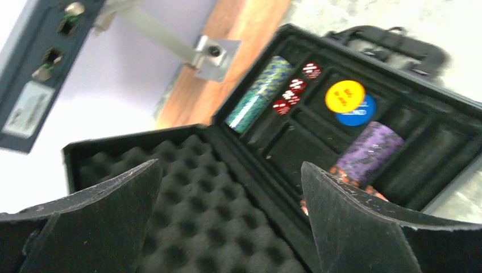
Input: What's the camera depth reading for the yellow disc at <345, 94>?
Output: ~34.2 centimetres.
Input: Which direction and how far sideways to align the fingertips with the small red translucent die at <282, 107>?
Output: 7.0 centimetres to the right.
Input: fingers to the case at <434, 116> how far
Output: ~25.3 centimetres.
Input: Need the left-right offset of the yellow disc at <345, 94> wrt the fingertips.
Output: 15.2 centimetres to the right.
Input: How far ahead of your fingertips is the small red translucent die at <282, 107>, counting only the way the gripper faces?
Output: ~20.3 centimetres.
